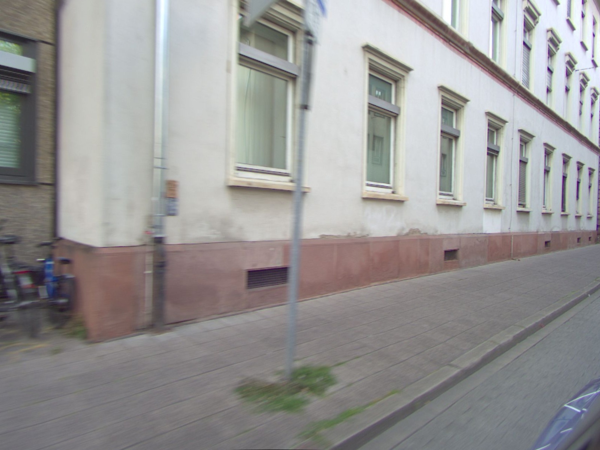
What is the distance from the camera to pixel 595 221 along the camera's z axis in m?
22.9

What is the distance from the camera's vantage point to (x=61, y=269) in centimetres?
450

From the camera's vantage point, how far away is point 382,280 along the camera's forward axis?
24.3 ft

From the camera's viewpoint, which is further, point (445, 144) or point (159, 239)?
point (445, 144)

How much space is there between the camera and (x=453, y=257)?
387 inches

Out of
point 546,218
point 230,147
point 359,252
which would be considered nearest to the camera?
point 230,147

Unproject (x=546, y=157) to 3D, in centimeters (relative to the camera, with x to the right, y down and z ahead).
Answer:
(981, -260, 1543)

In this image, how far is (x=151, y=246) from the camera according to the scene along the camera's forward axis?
4158 mm

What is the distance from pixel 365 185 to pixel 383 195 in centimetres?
50

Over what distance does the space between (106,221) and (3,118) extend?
2.68m

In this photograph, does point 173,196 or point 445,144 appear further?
point 445,144

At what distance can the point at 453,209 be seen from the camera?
977 cm

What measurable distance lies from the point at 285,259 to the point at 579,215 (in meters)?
20.2

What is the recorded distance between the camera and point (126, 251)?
3936 mm

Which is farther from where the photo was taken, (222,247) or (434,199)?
(434,199)

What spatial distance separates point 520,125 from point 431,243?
7.27m

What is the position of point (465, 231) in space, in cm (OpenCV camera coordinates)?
(443, 17, 1029)

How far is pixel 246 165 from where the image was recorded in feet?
17.6

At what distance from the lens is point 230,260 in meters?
4.89

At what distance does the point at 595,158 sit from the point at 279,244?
24.7 meters

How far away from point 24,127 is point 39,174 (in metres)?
0.62

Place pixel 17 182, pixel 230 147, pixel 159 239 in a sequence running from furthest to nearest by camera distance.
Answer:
pixel 230 147 → pixel 17 182 → pixel 159 239

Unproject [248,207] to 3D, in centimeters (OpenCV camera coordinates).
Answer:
(-73, -24, 519)
